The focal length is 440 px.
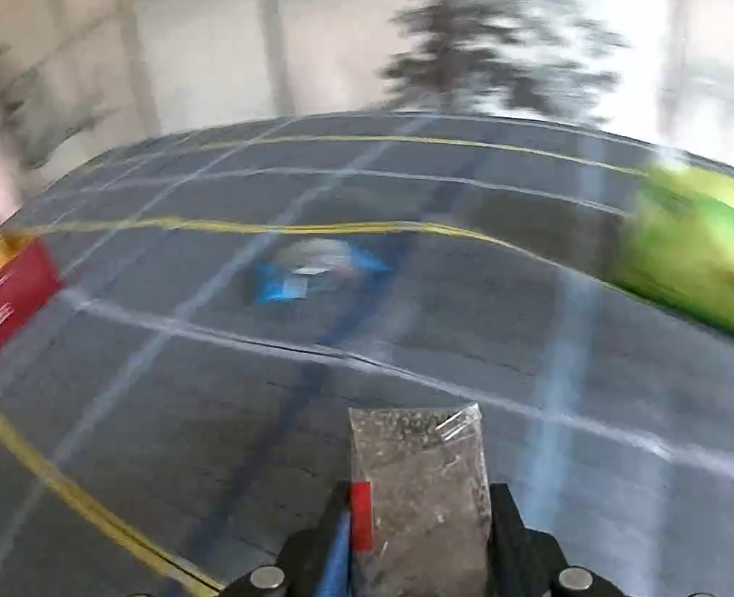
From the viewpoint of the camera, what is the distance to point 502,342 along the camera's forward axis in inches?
7.61

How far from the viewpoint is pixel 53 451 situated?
180mm

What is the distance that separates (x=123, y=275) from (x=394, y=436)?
289 mm

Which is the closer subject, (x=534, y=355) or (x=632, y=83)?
(x=534, y=355)

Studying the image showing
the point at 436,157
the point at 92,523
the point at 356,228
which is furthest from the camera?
the point at 436,157

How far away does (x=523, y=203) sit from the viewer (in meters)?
0.312

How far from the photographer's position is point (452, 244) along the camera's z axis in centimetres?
25.0

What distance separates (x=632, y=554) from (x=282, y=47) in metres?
1.279

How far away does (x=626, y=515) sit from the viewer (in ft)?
0.394

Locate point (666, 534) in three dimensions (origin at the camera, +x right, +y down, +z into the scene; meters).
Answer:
(0.104, 0.078, 0.110)

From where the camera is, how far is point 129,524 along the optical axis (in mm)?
144

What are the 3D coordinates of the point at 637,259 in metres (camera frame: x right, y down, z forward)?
(0.139, -0.026, 0.200)

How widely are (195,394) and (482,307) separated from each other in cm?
14.6

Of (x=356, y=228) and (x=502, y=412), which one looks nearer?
(x=502, y=412)

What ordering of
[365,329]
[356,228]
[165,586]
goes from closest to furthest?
[165,586], [365,329], [356,228]

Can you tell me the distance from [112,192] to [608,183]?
592 mm

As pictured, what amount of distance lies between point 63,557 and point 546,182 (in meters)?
0.411

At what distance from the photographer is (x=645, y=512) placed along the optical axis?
11.9 centimetres

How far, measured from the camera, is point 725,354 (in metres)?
0.160

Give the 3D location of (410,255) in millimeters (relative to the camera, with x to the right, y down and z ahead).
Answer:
(25, -25, 256)

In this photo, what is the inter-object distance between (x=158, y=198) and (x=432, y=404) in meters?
0.412

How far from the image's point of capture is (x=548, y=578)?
6.6cm

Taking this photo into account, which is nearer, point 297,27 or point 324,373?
point 324,373
